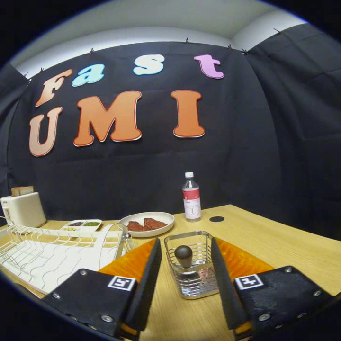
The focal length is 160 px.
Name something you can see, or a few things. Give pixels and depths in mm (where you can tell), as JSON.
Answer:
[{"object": "dark rounded handle knob", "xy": [184, 254]}, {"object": "small square wire-and-metal basket", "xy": [193, 279]}, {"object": "black cloth wall", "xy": [303, 142], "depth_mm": 565}, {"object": "pale wooden worktop", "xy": [293, 247], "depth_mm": 198}, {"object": "white wire dish rack", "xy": [38, 251]}]

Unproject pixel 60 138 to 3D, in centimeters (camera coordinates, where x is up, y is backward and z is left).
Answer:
(19.6, -64.5, 57.5)

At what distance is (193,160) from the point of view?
2.316 feet

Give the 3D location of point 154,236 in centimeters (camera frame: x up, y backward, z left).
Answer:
(-20.7, -39.2, 4.6)

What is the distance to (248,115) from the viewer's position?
71.9 cm

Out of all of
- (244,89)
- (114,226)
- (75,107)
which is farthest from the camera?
(244,89)

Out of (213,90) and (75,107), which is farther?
(213,90)

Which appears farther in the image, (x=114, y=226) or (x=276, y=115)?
(x=276, y=115)

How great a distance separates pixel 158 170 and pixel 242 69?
36.49 inches

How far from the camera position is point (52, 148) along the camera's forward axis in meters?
0.639

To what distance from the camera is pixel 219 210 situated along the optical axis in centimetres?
59.8

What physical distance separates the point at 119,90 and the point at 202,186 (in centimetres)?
70.9

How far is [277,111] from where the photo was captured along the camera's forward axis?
0.678 metres

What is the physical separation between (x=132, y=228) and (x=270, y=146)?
0.788m

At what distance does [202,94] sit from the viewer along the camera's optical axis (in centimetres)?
72.8

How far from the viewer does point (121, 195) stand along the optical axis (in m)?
0.666

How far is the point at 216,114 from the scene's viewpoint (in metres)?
0.729

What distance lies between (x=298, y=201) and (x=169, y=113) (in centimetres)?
85.4
